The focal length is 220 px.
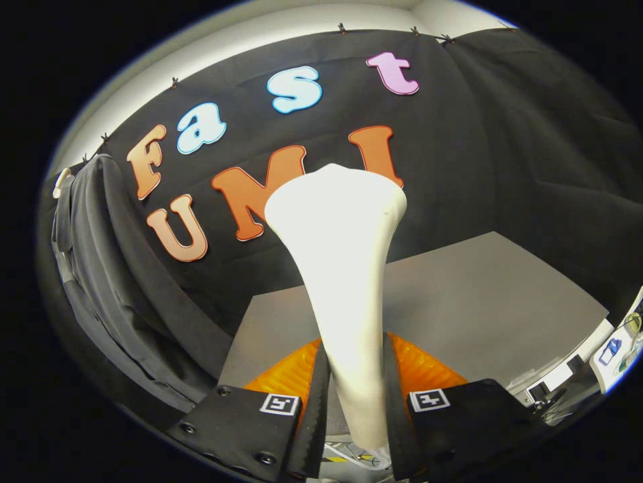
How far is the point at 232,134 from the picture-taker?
0.713m

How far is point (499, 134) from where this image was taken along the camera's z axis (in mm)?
623

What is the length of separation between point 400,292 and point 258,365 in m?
0.245

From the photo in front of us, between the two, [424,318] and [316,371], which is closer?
[316,371]

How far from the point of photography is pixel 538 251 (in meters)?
0.600

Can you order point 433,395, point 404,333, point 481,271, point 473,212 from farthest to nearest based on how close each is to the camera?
point 473,212 > point 481,271 > point 404,333 > point 433,395

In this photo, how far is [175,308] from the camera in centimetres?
24.5

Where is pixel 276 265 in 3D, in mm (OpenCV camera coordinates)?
(-192, 114, 921)

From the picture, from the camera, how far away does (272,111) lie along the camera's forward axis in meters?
0.693

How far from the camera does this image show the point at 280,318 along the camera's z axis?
34.4cm

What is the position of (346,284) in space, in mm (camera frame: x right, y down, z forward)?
(13, 27, 116)

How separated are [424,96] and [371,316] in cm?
105.7

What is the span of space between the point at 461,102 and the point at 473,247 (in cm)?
91.8

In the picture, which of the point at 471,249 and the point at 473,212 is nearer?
the point at 471,249

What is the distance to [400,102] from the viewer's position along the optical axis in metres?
0.706

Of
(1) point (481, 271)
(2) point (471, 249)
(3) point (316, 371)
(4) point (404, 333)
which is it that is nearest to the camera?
(3) point (316, 371)

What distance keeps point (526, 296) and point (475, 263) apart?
0.404 ft

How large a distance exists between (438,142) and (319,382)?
1020mm

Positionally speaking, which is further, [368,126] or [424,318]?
[368,126]

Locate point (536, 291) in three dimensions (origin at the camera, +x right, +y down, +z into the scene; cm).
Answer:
(27.4, 7.2, 17.3)

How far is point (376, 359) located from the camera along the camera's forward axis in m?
0.109

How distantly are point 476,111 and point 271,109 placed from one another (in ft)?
3.049

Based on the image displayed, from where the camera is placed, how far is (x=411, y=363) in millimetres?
90
